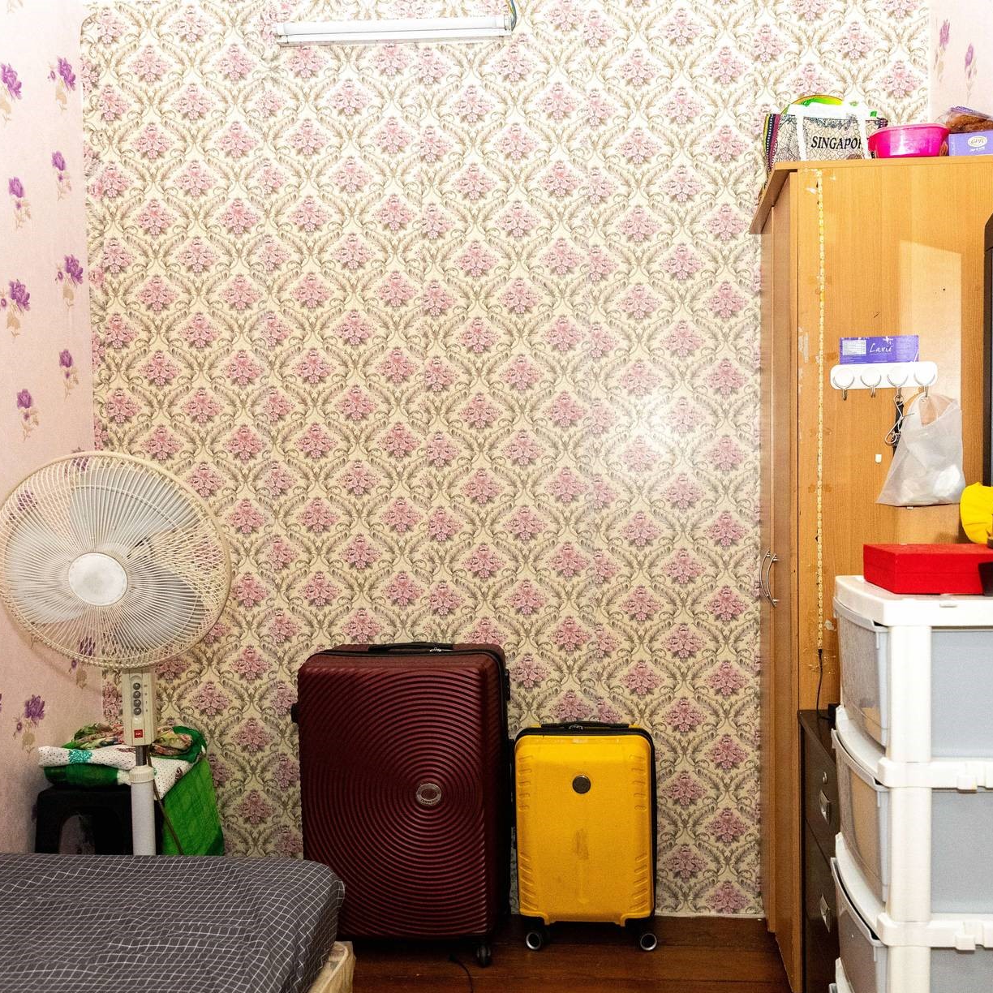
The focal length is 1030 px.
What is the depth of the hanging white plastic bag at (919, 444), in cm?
206.6
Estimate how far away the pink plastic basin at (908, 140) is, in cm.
234.2
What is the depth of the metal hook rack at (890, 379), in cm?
231.6
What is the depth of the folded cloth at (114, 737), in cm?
293.2
